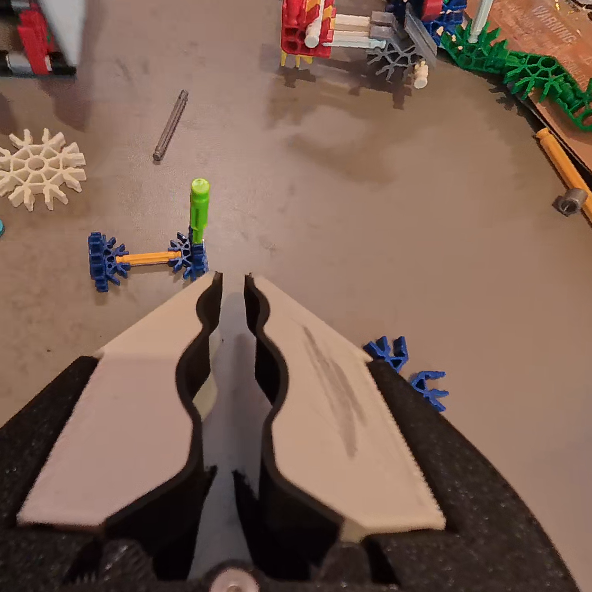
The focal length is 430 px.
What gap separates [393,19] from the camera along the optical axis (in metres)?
0.21

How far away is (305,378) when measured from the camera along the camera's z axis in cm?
9.1

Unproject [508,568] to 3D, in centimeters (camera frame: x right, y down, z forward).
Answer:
(2.8, 3.8, 6.0)

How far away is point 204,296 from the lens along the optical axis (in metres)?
0.12

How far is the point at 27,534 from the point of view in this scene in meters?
0.05

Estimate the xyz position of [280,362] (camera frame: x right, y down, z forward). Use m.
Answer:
(-0.005, 0.016, 0.096)

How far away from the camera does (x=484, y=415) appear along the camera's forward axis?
0.585 feet

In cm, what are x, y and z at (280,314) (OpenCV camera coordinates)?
(-0.5, 0.6, 11.2)

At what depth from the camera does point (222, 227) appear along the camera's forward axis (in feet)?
0.60

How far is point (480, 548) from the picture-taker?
6.2 cm

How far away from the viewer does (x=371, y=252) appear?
19.7 cm

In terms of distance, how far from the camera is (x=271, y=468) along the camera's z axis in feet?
0.23
